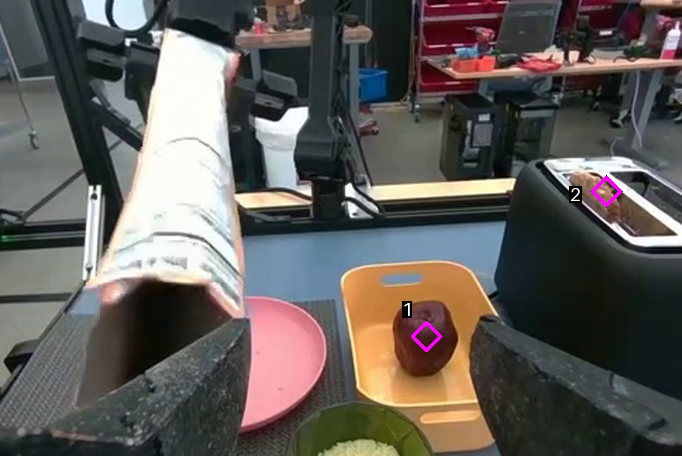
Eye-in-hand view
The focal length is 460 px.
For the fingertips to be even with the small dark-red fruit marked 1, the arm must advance 10.8 inches.
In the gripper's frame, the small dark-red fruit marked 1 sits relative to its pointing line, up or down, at 6.4 inches down.
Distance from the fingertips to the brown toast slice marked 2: 15.1 inches.
